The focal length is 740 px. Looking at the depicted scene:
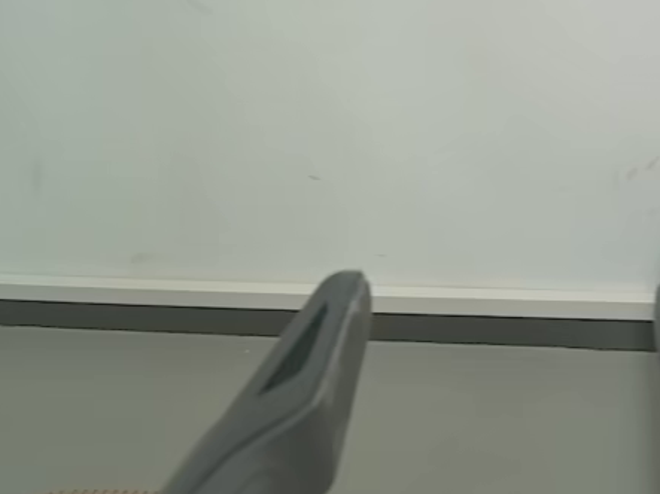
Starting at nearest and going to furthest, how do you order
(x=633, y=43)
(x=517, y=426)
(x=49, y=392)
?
(x=633, y=43) → (x=517, y=426) → (x=49, y=392)

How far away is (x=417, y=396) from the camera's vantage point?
71.1cm

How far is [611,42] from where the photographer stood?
525 millimetres

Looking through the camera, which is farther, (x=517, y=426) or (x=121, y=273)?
(x=121, y=273)

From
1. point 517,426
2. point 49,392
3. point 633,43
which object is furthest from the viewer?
point 49,392

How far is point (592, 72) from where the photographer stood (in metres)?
0.544

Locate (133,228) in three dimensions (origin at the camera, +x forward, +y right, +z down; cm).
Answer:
(79.2, -19.0, -1.8)

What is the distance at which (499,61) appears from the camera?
564 mm

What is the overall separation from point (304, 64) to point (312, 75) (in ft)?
0.034

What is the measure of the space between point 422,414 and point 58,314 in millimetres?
439

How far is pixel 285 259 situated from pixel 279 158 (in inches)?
4.61

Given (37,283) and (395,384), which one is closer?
(395,384)

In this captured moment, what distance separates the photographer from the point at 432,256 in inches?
27.58

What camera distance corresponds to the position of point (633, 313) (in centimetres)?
65.4

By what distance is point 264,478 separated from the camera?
0.265 ft

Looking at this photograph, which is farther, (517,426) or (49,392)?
(49,392)

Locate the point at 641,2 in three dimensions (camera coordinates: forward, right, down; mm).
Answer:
(500, 227, -185)

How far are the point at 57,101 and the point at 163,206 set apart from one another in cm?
12.8

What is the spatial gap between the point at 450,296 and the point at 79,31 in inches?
15.66

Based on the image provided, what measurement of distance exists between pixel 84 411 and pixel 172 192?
23.9 cm

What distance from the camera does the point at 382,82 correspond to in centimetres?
60.9

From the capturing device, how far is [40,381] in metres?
0.847

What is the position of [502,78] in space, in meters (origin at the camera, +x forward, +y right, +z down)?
(0.572, 0.137, -0.138)
